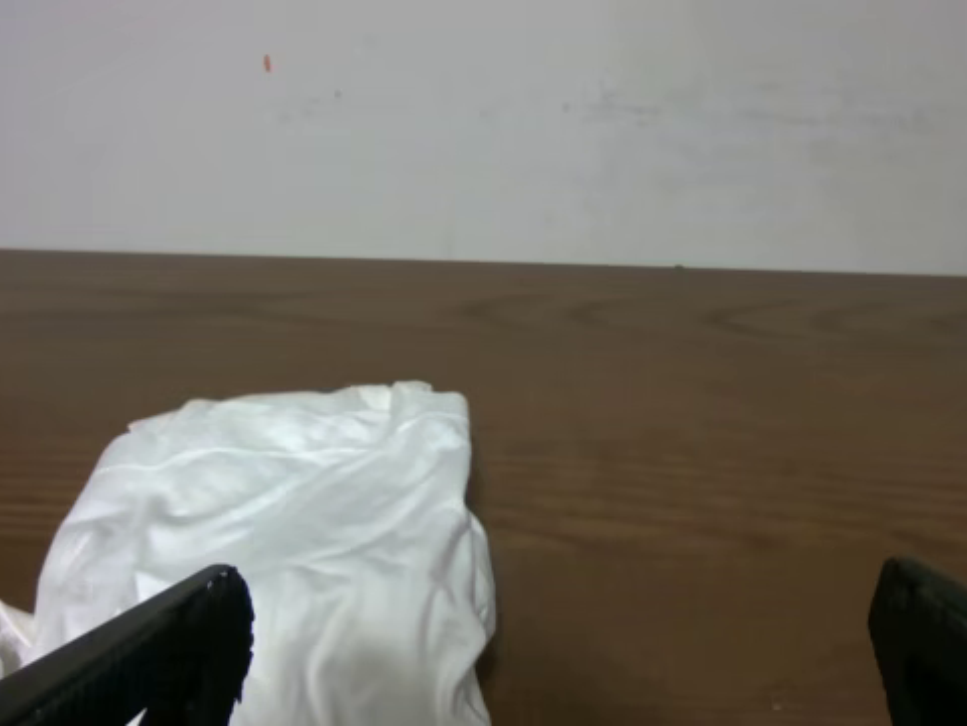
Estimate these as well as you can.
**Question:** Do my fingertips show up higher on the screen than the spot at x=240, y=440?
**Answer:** No.

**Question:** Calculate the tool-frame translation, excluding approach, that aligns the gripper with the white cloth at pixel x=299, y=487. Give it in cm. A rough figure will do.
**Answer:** In the gripper frame, pointing the fingers straight at the white cloth at pixel x=299, y=487 calls for a shift of 11cm to the left and 10cm down.

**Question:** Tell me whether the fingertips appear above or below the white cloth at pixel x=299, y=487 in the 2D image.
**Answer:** In the 2D image, the fingertips are below the white cloth at pixel x=299, y=487.

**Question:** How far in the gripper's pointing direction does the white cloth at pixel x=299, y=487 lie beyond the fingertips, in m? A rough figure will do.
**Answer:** The remaining forward travel before the fingers are even with the white cloth at pixel x=299, y=487 is 0.16m.

